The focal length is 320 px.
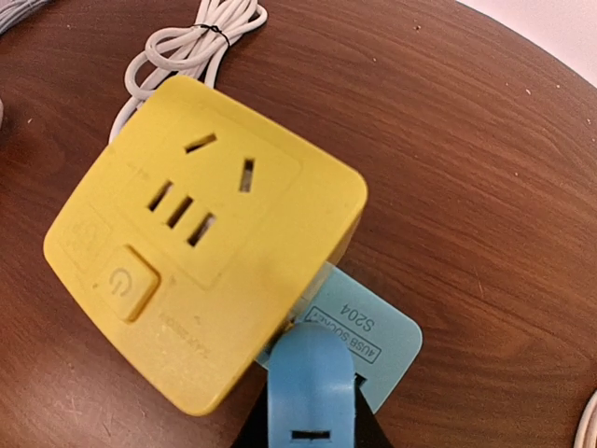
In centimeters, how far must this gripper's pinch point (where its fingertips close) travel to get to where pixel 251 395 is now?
5.7

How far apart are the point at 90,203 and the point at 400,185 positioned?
0.17m

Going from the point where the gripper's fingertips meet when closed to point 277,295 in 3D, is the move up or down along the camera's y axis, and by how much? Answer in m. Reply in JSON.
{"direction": "up", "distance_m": 0.040}

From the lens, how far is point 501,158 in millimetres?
211

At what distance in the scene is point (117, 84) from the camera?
8.06 inches

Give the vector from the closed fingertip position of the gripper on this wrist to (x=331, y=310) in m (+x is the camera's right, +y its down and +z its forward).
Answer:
(0.011, -0.015, 0.045)

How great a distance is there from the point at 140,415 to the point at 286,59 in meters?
0.26

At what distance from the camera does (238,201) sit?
0.213 feet

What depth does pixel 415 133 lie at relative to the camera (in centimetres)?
20.9

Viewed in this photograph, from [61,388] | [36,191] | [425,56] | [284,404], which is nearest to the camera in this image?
[284,404]

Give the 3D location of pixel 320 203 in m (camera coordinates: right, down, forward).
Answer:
(0.004, -0.004, 0.064)

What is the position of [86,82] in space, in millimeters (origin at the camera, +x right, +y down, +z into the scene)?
(-182, -117, 204)

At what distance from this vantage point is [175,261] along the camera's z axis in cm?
6.2

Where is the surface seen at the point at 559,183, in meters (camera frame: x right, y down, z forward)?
(0.223, -0.034, 0.211)

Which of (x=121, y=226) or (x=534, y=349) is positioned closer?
(x=121, y=226)

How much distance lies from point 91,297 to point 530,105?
36.6cm

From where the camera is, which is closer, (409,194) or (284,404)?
(284,404)

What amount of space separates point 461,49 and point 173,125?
0.32m

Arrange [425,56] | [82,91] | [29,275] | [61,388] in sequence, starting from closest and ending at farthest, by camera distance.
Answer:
1. [61,388]
2. [29,275]
3. [82,91]
4. [425,56]

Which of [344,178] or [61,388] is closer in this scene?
[344,178]

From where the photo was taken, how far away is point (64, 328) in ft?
0.44

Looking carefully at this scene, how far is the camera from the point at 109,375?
0.13 metres

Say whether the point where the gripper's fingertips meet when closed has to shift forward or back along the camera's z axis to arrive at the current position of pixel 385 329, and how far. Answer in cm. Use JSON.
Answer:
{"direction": "forward", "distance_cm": 4.4}

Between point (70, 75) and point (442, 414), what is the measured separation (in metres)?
0.37

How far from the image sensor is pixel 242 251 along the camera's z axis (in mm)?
63

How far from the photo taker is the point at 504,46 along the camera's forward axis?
29.5 centimetres

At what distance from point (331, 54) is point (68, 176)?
8.65 inches
